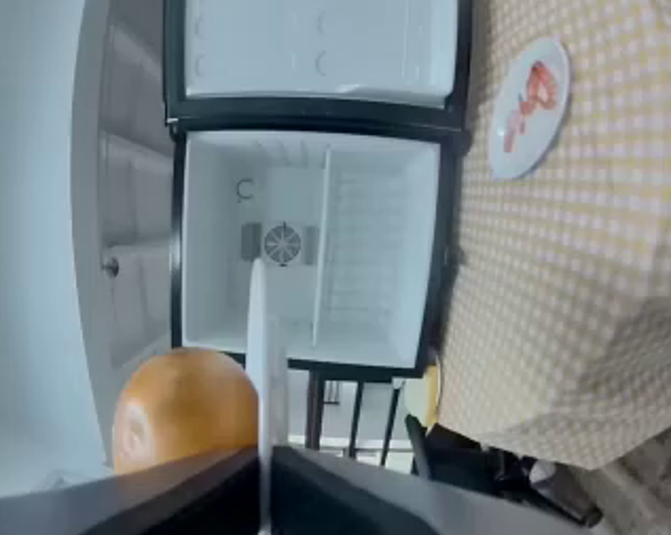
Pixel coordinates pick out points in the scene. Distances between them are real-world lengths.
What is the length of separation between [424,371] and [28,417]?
2296mm

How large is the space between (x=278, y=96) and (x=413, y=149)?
0.782 feet

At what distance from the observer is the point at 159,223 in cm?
378.0

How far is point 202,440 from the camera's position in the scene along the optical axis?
101 mm

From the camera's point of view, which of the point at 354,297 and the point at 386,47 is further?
the point at 354,297

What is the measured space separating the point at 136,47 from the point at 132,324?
3.308 metres

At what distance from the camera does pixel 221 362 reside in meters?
0.118

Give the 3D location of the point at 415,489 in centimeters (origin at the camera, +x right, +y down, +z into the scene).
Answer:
(2.3, 5.8, 7.5)

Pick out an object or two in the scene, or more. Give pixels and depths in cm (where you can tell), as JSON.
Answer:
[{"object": "bun", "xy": [185, 402], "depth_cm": 10.5}, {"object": "plate", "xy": [263, 362]}, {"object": "open fridge", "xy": [320, 242]}]

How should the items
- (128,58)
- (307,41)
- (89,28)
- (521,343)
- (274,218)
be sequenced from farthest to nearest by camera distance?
(128,58), (89,28), (274,218), (307,41), (521,343)

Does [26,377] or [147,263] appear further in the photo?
[147,263]

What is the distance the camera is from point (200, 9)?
385 millimetres

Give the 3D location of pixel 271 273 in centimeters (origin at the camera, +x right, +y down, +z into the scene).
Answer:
(-14.6, 1.4, 73.2)

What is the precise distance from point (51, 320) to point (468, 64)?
6.448 ft

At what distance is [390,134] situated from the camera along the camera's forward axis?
0.513 meters

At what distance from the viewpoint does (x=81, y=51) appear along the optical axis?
113.7 centimetres

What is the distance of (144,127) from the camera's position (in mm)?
3234

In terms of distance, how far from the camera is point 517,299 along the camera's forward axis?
0.384m
